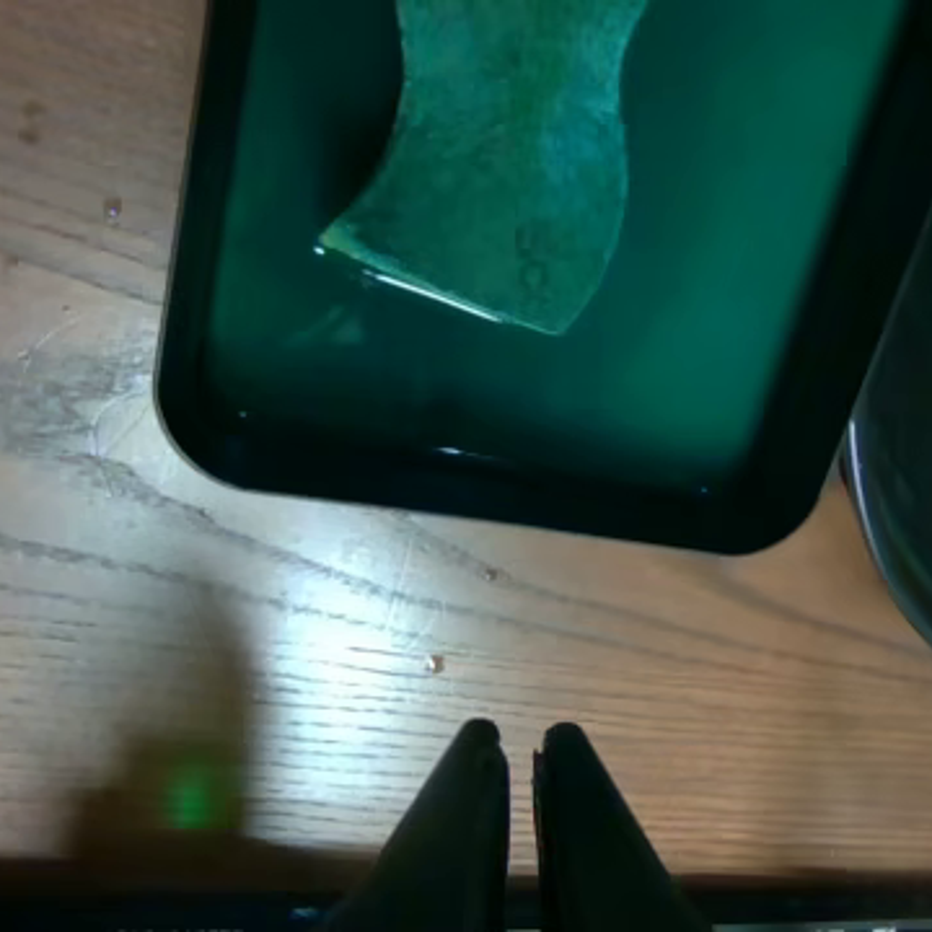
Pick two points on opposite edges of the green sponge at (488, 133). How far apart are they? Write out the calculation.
Actual size: about 5.9 cm
Edges: (400, 104), (624, 179)
Apparent size = sqrt((624 - 400)^2 + (179 - 104)^2) = 236 px
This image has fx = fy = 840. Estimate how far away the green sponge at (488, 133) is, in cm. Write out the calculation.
Depth = focal length * actual size / apparent size = 840 * 5.9 / 236 = 21.0 cm
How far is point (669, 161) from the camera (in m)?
0.242
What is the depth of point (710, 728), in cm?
33.3
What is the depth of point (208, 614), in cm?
26.2
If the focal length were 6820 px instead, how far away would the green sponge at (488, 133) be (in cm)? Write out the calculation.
Depth = focal length * actual size / apparent size = 6820 * 5.9 / 236 = 170.5 cm
